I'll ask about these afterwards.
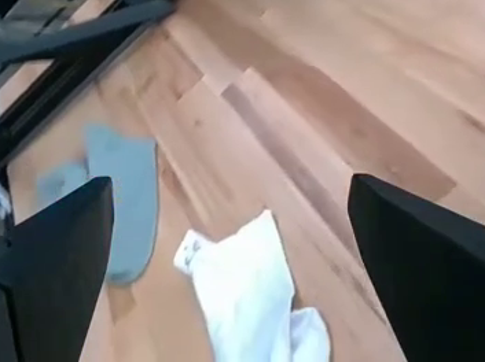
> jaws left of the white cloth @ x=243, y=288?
Yes.
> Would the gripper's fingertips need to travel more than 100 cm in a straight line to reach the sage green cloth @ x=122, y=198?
No.
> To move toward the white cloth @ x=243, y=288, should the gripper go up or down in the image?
Down.
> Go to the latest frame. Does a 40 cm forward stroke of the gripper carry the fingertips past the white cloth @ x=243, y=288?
Yes.
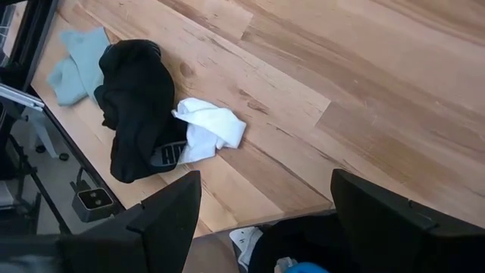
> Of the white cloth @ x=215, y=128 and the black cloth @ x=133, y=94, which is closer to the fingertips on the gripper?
The white cloth.
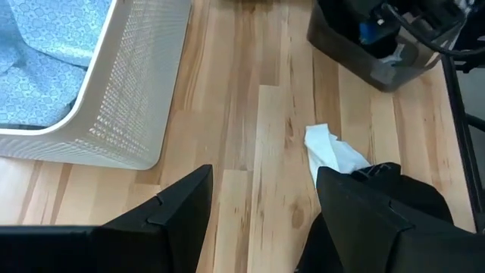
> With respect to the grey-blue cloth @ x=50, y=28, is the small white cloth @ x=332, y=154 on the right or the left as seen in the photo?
Right.
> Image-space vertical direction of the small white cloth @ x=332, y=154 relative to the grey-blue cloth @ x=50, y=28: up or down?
Down.
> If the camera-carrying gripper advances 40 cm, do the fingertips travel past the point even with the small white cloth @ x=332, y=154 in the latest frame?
Yes.
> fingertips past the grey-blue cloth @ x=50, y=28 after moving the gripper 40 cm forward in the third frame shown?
Yes.
